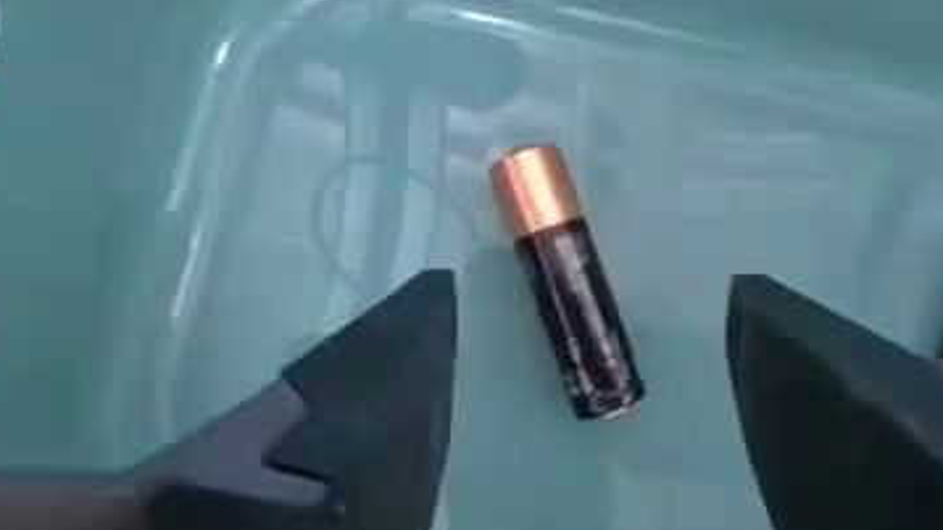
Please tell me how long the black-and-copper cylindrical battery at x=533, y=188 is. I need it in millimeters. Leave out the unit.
48

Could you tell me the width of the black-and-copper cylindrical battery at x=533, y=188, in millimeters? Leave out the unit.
12

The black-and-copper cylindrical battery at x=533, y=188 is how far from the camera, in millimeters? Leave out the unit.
149

